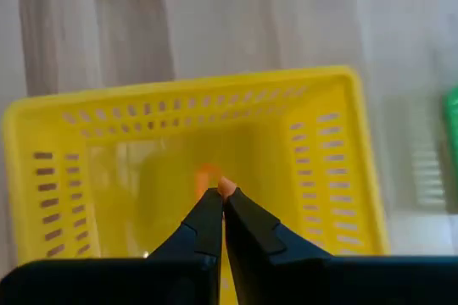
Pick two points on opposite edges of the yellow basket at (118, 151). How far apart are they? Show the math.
Real size: about 15.1 cm
Opposite edges: (9, 188), (371, 159)
Size in the image = sqrt((371 - 9)^2 + (188 - 159)^2) = 363 px
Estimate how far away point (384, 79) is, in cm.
19.2
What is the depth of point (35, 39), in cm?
16.3
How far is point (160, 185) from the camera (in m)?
0.164
